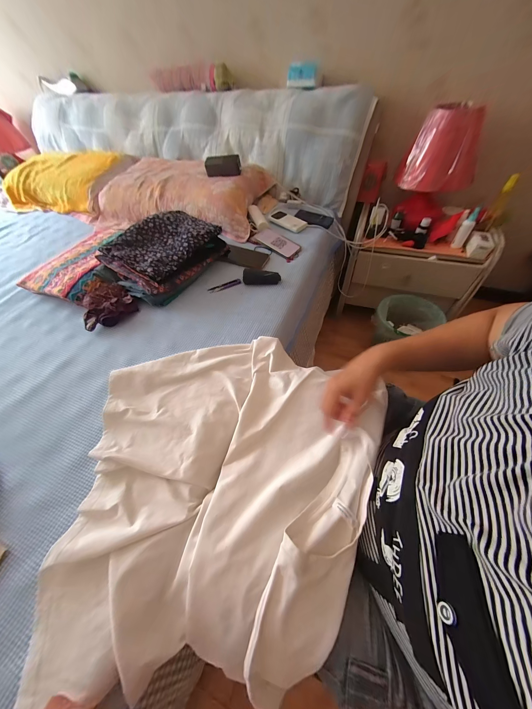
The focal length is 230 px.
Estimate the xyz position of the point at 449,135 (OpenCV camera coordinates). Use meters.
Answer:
(0.577, -0.690, 0.722)

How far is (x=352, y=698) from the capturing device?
28.0cm

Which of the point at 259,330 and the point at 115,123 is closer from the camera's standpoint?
the point at 259,330

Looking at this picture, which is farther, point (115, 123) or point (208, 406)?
point (115, 123)

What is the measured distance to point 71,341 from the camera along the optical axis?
575 millimetres

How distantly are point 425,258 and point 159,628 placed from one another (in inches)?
47.97

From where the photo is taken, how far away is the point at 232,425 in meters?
0.45

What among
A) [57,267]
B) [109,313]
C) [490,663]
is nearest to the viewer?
[490,663]

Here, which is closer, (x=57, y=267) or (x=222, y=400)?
(x=222, y=400)

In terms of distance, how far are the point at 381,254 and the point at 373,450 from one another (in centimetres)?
85.9

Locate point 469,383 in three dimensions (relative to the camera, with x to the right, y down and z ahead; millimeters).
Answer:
(242, 34, 273)

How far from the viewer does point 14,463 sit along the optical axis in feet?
1.29

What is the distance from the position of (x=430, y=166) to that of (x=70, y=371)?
1.25m

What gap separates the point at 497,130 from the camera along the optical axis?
730 millimetres

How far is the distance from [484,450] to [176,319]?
61.7 centimetres

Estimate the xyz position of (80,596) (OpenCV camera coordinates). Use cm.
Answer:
(-24.8, 32.3, 30.6)

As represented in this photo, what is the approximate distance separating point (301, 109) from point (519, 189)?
0.92 m

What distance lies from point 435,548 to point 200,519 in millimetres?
303

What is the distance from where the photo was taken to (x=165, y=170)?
931mm

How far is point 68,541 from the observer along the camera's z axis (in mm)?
321

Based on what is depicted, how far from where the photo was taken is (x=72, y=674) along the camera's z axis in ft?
0.87

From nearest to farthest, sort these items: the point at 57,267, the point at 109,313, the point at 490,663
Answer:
1. the point at 490,663
2. the point at 109,313
3. the point at 57,267

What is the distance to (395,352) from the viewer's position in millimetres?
369
